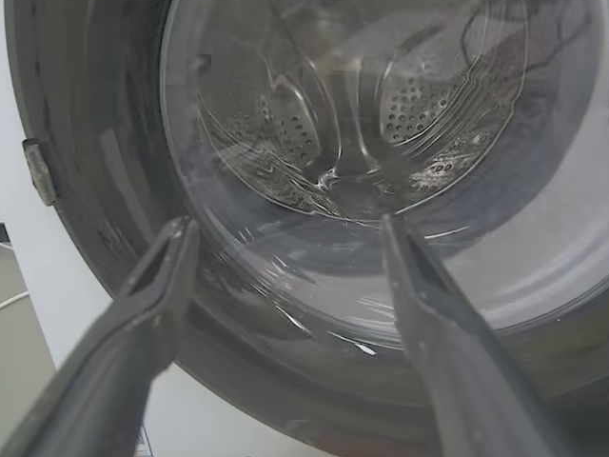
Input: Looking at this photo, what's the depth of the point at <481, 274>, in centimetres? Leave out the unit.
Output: 41.3
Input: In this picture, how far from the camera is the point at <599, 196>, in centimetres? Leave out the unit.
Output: 39.1
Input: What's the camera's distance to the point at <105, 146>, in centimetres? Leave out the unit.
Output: 32.6
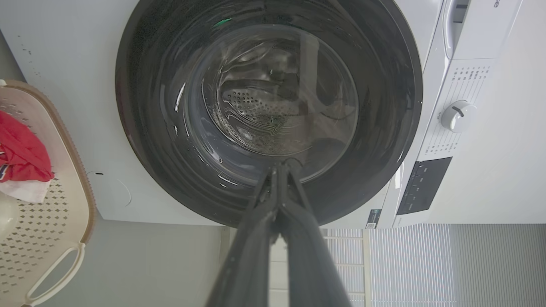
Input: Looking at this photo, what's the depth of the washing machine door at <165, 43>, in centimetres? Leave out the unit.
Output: 36.6
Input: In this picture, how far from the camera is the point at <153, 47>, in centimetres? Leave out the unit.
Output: 36.8
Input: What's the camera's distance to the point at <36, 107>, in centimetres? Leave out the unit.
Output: 36.9
